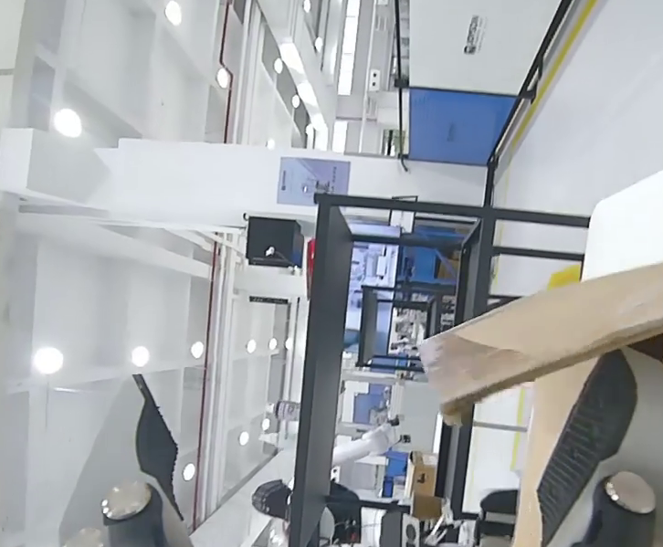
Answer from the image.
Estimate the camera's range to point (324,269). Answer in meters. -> approx. 0.914 meters
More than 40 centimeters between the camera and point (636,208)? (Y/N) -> Y
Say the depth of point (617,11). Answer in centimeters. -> approx. 202.8 centimeters
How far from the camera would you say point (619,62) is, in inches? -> approx. 77.3 inches
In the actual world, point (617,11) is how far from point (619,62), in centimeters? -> approx. 28.4 centimeters
